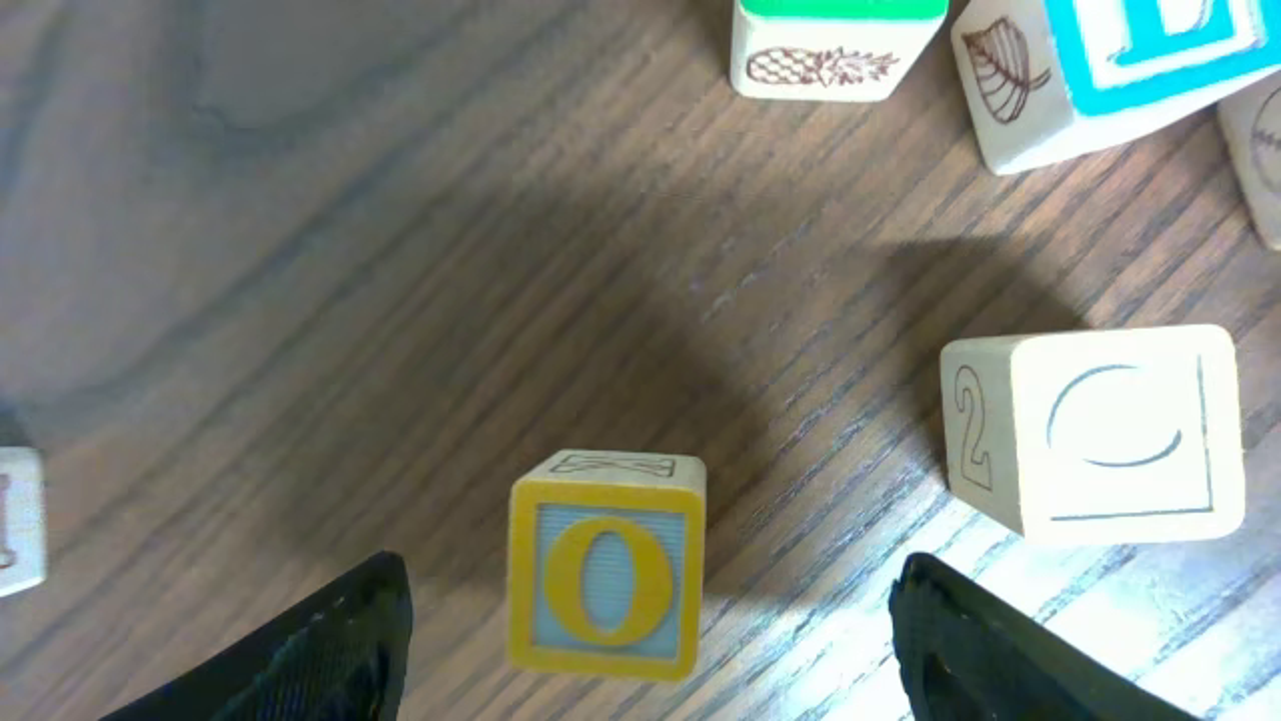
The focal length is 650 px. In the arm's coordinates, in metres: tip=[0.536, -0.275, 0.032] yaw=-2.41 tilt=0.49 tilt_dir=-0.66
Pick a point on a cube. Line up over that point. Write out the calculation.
Cube: pixel (607, 507)
Where the gripper would land: (639, 591)
Offset right in the picture ≈ -0.005 m
Offset up in the picture ≈ 0.012 m
Picture right, in the arm's axes = (cos(yaw), sin(yaw)) = (cos(-2.41), sin(-2.41)) = (-0.744, -0.668)
Picture up, in the arm's axes = (-sin(yaw), cos(yaw)) = (0.668, -0.744)
Move = offset right × picture right + offset up × picture up = -0.005 × (-0.744, -0.668) + 0.012 × (0.668, -0.744) = (0.012, -0.006) m
New position = tip + move = (0.536, -0.275) + (0.012, -0.006) = (0.548, -0.281) m
Distance to move = √(0.012² + (-0.006)²) = 0.013 m
Lined up before the move (within 0.02 m)? 0.013 < 0.02, so yes
